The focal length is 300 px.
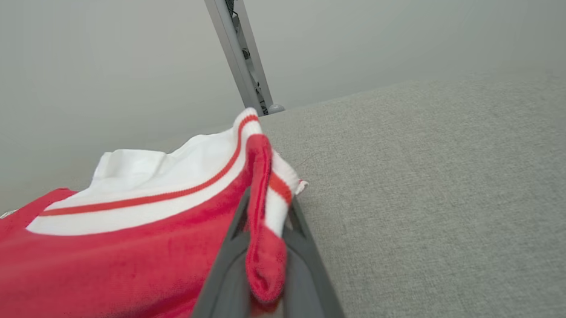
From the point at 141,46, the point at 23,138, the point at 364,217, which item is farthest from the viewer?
the point at 23,138

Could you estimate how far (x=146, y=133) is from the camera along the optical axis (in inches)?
27.94

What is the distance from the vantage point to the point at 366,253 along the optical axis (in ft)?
0.635

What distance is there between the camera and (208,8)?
56.5cm

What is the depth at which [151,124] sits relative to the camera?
696 millimetres

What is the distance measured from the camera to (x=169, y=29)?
582mm

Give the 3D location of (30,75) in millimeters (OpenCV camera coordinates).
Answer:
(-553, -185, 611)

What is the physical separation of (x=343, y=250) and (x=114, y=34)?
620mm

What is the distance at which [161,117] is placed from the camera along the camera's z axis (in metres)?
0.688

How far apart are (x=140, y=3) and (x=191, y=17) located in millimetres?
96

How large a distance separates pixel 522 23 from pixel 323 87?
0.395m

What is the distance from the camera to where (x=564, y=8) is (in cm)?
57.4

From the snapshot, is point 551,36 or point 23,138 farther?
point 23,138

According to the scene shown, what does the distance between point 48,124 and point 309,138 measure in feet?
2.293

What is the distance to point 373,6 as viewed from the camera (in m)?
0.576

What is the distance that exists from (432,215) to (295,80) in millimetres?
511

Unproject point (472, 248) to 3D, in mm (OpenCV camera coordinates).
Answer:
(114, 54, 183)

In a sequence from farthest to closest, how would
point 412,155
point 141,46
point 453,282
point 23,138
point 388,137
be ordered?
1. point 23,138
2. point 141,46
3. point 388,137
4. point 412,155
5. point 453,282

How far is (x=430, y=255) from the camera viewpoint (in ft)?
0.606

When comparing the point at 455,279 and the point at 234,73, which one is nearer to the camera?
the point at 455,279

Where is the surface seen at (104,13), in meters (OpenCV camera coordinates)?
(-0.345, -0.282, 0.555)

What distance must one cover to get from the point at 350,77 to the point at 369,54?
0.193ft
